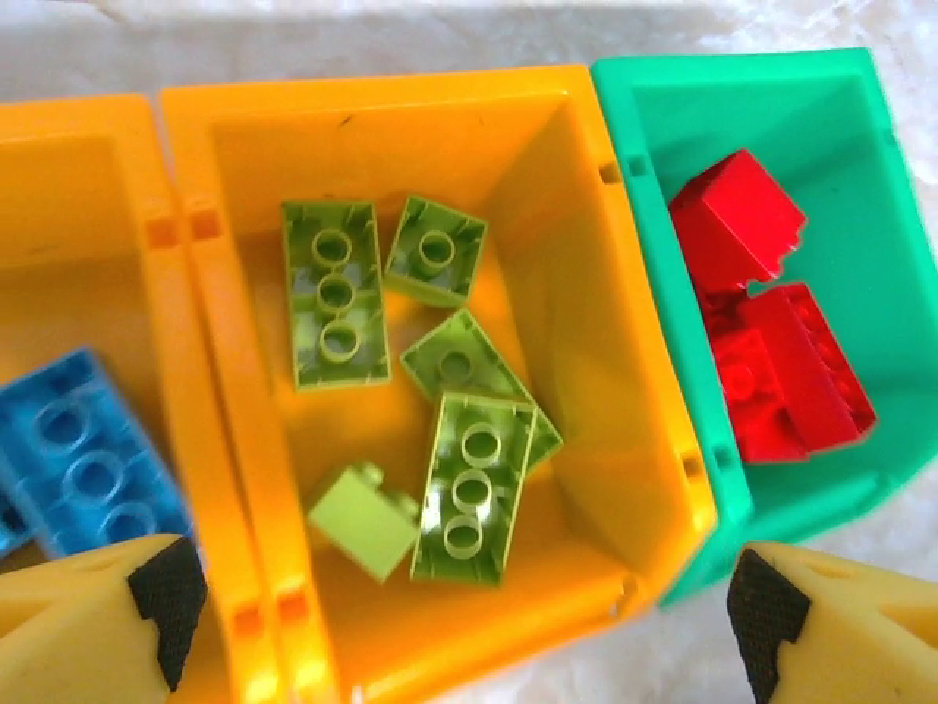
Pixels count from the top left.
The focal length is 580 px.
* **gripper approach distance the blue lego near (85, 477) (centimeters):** 5.1
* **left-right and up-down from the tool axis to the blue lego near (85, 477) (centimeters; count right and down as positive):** (-10.0, 2.3)
